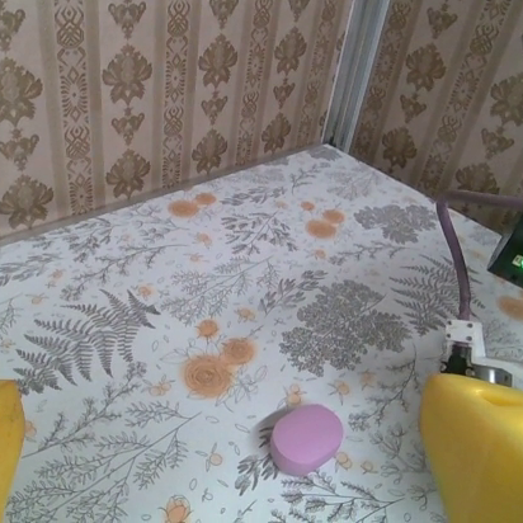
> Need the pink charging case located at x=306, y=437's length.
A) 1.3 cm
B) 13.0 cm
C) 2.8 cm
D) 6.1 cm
D
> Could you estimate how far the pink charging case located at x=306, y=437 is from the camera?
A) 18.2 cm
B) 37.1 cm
B
